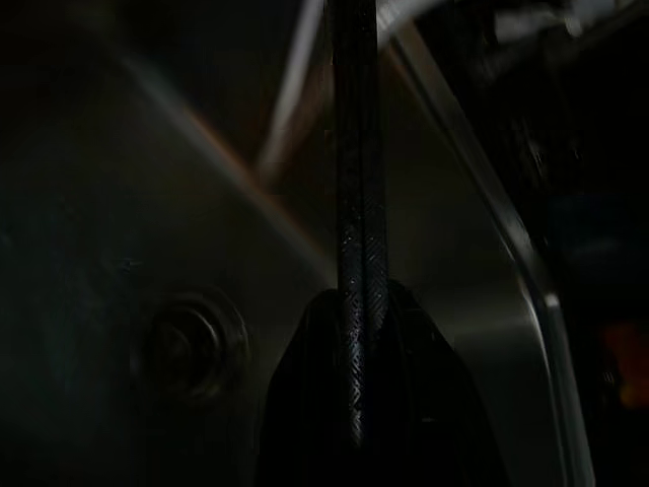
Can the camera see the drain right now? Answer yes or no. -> yes
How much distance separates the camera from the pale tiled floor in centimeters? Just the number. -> not in the image
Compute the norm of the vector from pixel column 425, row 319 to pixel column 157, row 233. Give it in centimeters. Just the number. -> 28.4
